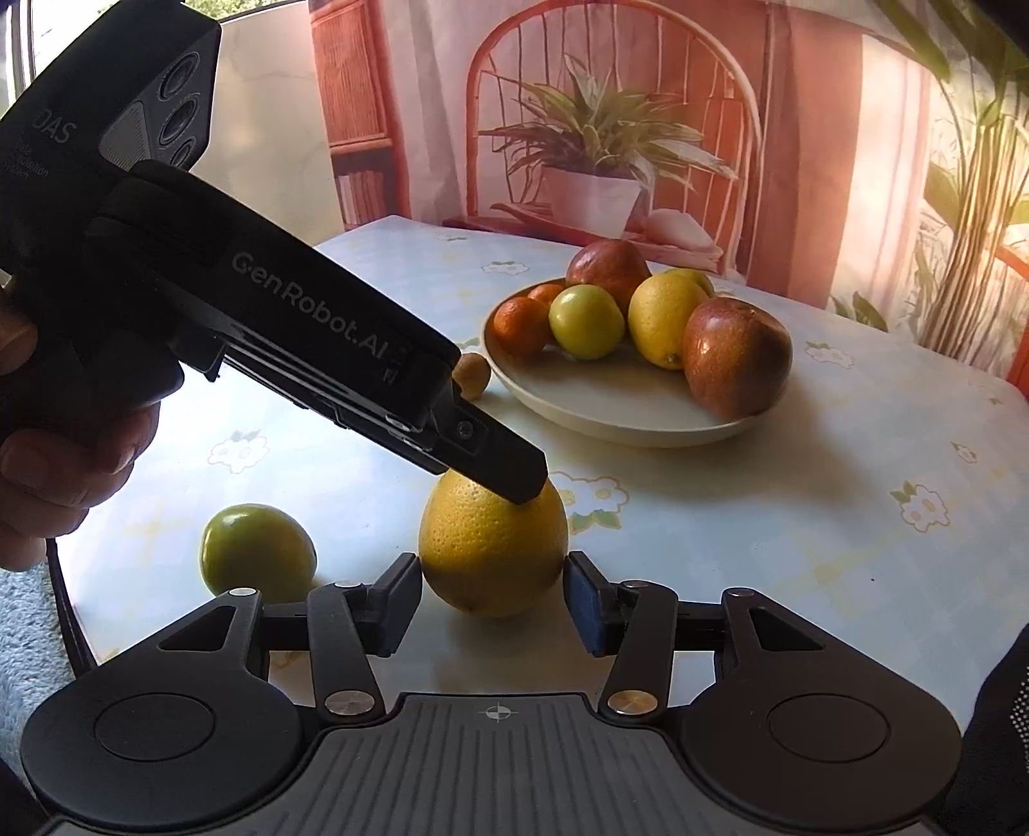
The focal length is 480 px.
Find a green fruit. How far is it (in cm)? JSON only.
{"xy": [255, 546], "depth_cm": 16.2}
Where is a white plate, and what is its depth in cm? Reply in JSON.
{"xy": [619, 399], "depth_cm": 27.1}
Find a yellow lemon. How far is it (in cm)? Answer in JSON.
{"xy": [491, 555], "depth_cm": 12.2}
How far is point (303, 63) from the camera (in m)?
0.719
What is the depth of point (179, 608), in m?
0.183
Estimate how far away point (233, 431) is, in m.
0.283
